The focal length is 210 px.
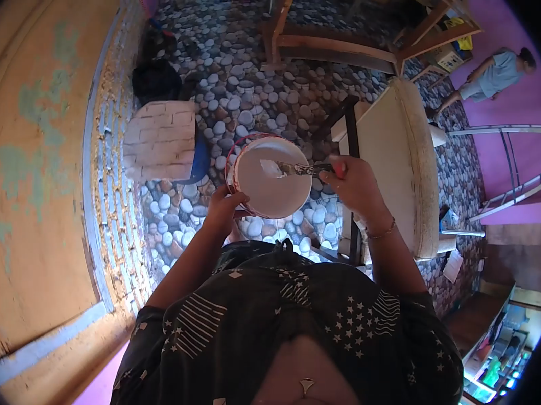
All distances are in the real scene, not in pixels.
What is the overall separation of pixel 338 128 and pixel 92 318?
128.3 centimetres

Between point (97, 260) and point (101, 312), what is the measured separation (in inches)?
7.68

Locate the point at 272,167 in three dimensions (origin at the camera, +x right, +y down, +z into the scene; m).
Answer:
(0.005, -0.081, 0.472)

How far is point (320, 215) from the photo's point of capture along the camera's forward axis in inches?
48.54

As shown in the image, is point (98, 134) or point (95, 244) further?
point (98, 134)

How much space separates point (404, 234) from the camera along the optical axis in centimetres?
47.0

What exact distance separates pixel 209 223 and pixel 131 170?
19.24 inches

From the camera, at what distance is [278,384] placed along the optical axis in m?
0.14

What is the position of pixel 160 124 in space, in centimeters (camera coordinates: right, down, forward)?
(-40.8, -29.4, 66.4)

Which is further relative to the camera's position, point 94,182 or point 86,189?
point 94,182

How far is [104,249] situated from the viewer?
62.0cm

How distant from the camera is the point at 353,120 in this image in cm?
75.7

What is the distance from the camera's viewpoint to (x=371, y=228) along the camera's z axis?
0.29 m

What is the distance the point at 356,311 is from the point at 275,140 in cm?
37.1

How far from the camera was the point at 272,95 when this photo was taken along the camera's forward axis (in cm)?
120.0

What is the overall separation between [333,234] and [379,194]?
98.9 cm

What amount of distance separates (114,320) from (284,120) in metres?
1.35

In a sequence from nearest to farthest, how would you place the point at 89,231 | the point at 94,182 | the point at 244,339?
the point at 244,339 < the point at 89,231 < the point at 94,182

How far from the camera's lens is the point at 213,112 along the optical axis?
1132 millimetres

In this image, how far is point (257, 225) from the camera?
1.18 meters

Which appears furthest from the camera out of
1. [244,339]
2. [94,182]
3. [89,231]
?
[94,182]

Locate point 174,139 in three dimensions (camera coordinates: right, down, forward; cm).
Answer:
(-34.2, -22.9, 66.9)

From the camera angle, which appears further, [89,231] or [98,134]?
[98,134]
